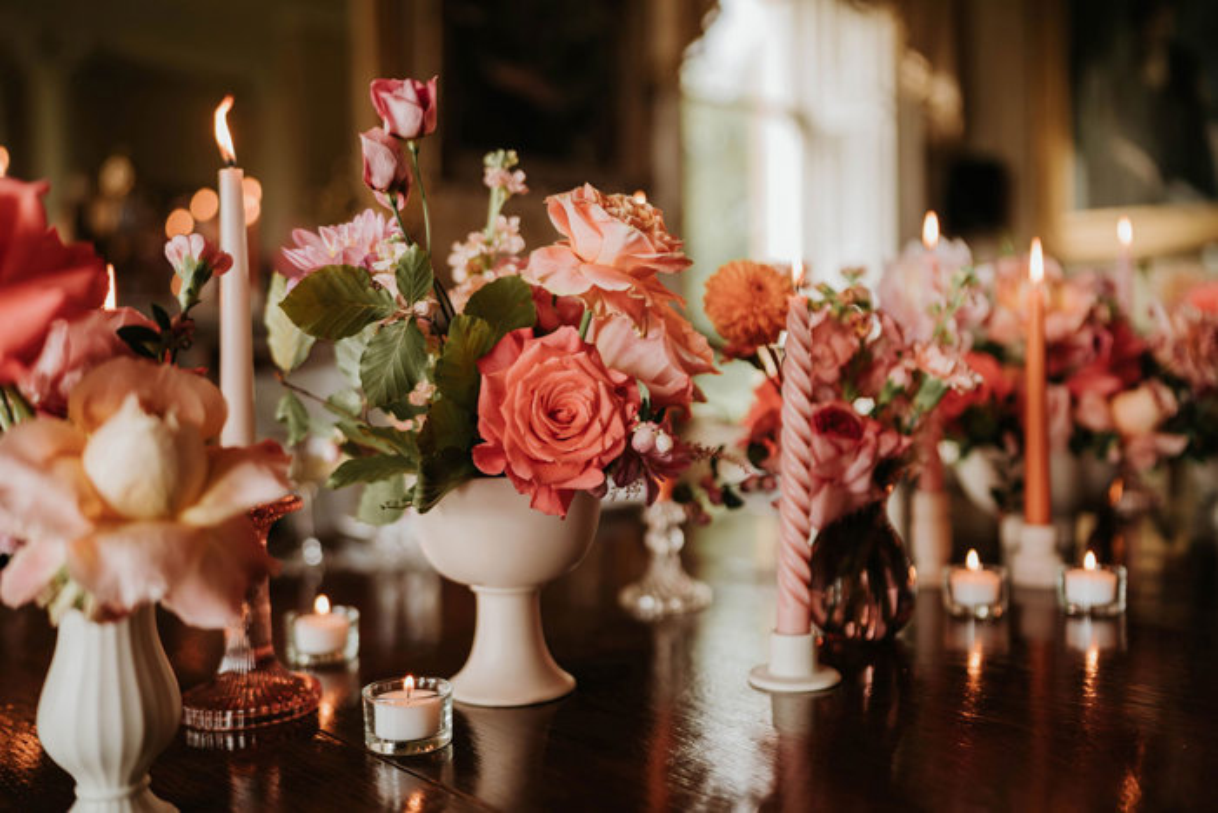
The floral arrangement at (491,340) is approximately 24cm in width.
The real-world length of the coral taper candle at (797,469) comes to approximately 23cm.
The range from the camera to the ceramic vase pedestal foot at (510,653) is 107cm.
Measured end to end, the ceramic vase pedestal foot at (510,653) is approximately 7cm.
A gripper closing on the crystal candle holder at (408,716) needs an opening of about 5cm.
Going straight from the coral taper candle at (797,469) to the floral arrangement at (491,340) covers 22cm.
